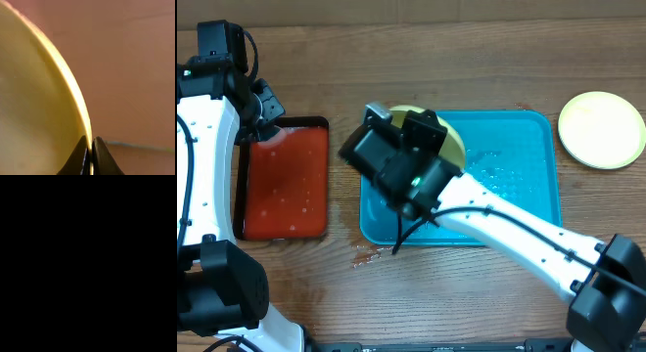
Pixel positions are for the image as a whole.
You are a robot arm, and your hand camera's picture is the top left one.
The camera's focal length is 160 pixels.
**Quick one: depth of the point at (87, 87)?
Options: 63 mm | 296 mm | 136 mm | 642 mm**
642 mm

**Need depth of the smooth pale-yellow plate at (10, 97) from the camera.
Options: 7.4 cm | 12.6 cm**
12.6 cm

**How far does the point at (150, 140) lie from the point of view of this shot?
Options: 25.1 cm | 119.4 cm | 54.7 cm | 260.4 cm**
54.7 cm

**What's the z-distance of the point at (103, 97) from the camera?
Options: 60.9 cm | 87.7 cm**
60.9 cm

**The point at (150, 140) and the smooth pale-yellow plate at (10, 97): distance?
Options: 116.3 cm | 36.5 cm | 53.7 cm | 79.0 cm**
53.7 cm

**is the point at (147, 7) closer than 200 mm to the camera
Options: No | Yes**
No

